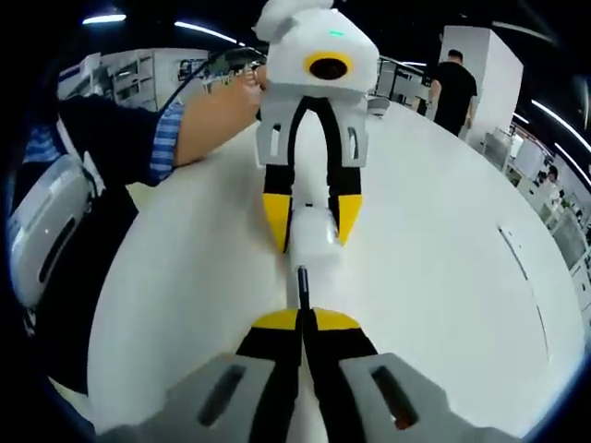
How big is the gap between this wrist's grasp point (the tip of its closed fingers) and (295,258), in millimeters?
40

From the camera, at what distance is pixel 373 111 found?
2.012 ft

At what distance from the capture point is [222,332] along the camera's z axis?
0.378 ft

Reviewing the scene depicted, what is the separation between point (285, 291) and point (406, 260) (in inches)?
4.81

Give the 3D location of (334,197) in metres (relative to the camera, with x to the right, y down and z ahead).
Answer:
(0.025, -0.022, 0.156)

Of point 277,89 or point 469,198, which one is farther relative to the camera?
point 469,198

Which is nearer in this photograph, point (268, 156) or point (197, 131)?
point (268, 156)

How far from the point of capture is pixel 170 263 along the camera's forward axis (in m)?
0.149

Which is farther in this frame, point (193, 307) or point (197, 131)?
point (197, 131)

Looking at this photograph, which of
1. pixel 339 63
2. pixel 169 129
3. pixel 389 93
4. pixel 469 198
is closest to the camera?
pixel 339 63

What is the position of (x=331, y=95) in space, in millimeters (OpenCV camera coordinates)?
(21, -96, 122)

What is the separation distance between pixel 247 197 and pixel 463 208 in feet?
1.155

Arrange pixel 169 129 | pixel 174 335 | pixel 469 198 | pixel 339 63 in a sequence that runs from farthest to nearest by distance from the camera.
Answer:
1. pixel 469 198
2. pixel 169 129
3. pixel 174 335
4. pixel 339 63

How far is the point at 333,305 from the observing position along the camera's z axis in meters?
0.140

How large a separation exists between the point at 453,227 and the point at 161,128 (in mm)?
441

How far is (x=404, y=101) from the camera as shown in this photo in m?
5.108

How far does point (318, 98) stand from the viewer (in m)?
0.132

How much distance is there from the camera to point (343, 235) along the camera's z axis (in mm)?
160

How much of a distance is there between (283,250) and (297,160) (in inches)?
7.36

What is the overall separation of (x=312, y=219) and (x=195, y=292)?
115 mm

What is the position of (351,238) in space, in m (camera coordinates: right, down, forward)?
(0.047, 0.014, 0.191)

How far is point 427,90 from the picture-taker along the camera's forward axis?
7.845ft

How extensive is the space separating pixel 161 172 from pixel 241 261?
0.680ft

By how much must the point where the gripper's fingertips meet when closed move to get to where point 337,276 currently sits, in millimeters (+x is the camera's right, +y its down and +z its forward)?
(17, -11, 32)

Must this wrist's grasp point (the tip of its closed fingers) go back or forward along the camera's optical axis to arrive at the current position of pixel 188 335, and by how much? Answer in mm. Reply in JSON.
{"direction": "back", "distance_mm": 20}

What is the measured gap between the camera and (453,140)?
721 mm

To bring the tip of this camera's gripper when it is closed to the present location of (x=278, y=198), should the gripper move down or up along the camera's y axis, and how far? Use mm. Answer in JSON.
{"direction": "up", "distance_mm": 75}
